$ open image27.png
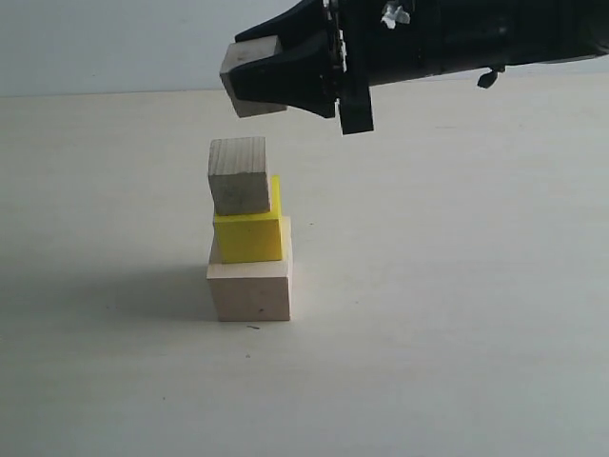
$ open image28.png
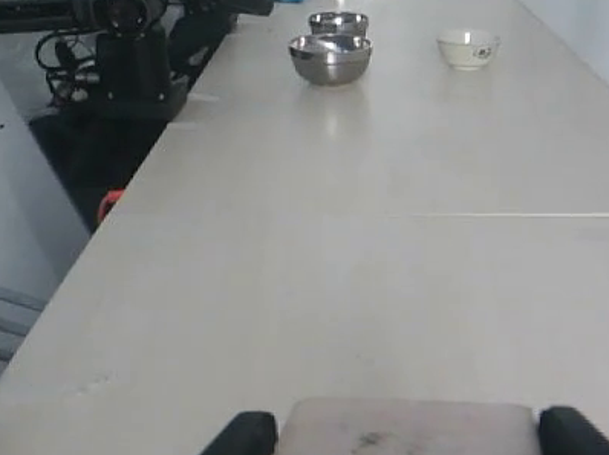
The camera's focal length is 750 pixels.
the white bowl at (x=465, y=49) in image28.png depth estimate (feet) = 4
